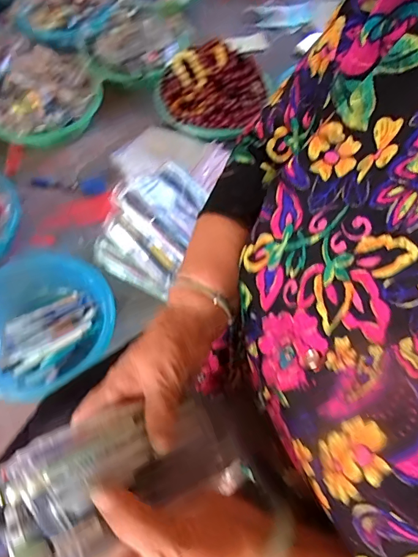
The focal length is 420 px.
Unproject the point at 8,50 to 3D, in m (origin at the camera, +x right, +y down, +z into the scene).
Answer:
(-0.424, -0.484, 0.891)

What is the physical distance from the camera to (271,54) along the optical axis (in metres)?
1.08

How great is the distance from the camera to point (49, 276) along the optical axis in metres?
0.71

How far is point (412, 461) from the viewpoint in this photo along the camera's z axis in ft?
0.71

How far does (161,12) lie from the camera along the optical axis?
1.03m

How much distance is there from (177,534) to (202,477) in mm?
70

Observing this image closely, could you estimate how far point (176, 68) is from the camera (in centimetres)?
83.7

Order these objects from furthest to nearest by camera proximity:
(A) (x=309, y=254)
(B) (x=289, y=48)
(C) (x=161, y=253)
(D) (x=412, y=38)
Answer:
(B) (x=289, y=48) > (C) (x=161, y=253) > (A) (x=309, y=254) > (D) (x=412, y=38)

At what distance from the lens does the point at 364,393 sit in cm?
23.6

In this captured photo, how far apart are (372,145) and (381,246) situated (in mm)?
59

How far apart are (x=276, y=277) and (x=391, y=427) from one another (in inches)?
4.59

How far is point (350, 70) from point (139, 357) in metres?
0.24

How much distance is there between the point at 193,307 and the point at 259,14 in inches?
42.58

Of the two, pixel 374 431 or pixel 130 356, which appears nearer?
pixel 374 431

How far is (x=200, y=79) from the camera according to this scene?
816 millimetres

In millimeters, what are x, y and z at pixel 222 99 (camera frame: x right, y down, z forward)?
(26, -348, 822)

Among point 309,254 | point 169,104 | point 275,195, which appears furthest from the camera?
point 169,104

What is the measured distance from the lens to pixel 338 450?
0.24 meters

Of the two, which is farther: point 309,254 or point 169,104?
point 169,104

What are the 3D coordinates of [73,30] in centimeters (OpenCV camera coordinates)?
(-31.8, -58.0, 98.7)

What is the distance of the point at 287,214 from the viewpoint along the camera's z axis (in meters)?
0.30

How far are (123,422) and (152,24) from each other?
0.98 meters

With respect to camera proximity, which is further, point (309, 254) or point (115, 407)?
point (115, 407)
